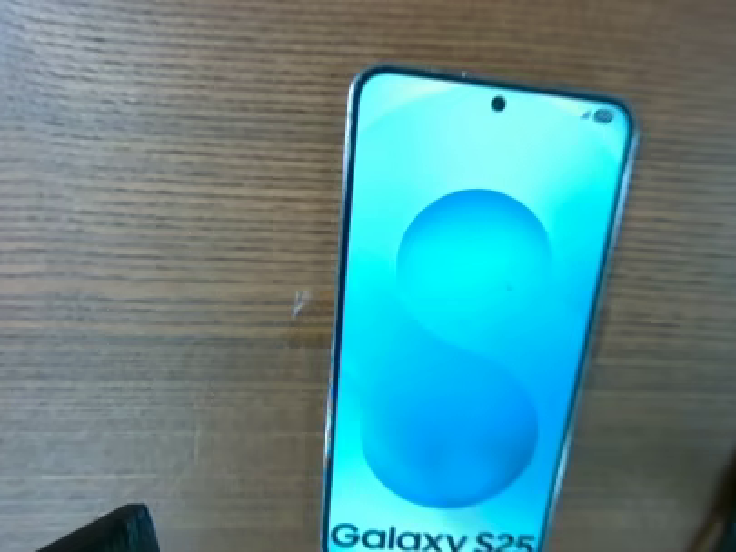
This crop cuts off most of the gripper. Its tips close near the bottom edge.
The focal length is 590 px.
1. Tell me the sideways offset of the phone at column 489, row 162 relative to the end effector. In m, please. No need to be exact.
Right 0.01 meters
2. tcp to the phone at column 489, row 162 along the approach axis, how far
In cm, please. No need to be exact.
8 centimeters
